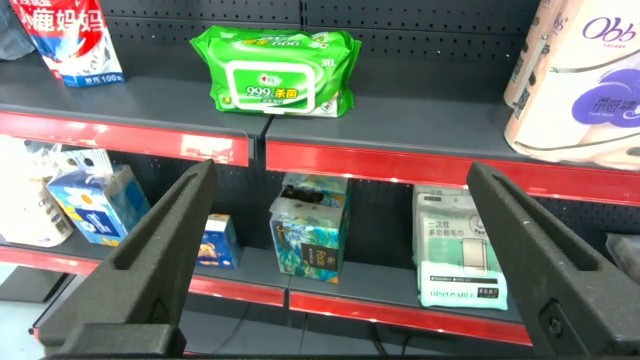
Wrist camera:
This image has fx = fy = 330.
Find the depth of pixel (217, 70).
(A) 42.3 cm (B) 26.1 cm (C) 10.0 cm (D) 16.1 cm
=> (A)
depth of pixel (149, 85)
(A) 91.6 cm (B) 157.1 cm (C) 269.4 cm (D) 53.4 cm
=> (D)
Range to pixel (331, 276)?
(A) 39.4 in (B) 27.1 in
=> (B)
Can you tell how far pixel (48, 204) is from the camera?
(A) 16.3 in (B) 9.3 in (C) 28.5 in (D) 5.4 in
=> (C)
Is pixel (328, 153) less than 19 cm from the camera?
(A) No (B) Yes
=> (A)
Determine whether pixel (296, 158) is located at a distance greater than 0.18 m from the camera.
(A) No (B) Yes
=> (B)
